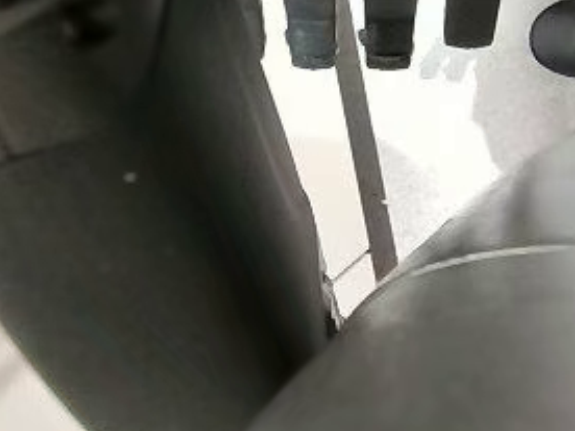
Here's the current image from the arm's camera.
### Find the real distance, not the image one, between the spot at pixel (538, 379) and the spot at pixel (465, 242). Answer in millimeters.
Roughly 33 millimeters.

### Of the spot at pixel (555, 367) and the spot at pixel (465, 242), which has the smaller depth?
The spot at pixel (555, 367).

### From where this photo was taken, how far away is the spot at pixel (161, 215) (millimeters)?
Roughly 62 millimeters.

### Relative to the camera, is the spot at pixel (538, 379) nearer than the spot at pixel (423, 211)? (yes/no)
Yes.

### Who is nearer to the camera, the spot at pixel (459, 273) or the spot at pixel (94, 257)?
The spot at pixel (94, 257).

